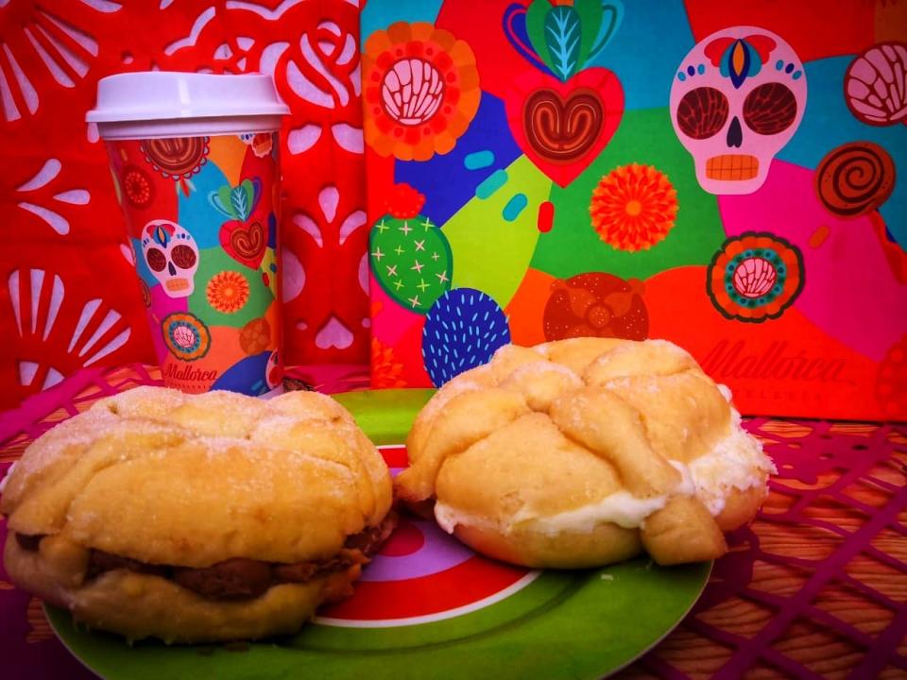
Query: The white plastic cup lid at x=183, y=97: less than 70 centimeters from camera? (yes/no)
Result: yes
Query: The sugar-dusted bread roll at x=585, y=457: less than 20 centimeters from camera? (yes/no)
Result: no
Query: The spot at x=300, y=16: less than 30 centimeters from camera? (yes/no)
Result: no
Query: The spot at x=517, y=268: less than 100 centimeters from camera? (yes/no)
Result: yes
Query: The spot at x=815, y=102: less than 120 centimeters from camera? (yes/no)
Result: yes
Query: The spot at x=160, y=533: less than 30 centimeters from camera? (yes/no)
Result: no
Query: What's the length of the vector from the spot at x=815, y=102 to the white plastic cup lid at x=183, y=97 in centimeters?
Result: 27.9 centimeters
